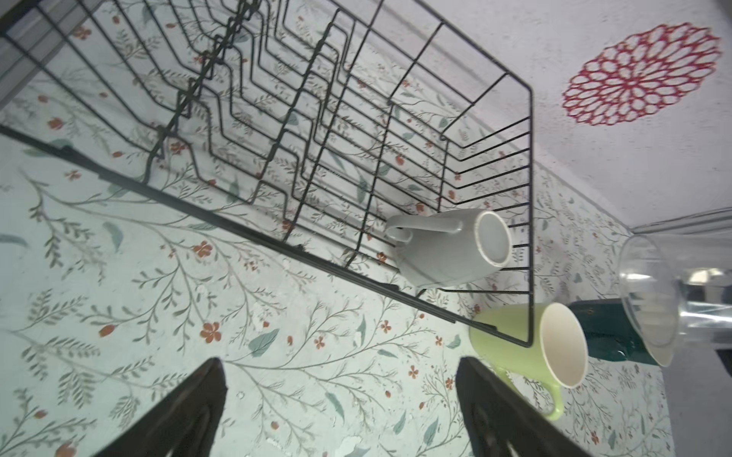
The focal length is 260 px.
For the fingers to line up with the yellow-green mug located at (555,327), the hand should shift 27cm to the right.
Only counting the approach direction, the yellow-green mug located at (555,327) is forward of the fingertip plane by 17cm.
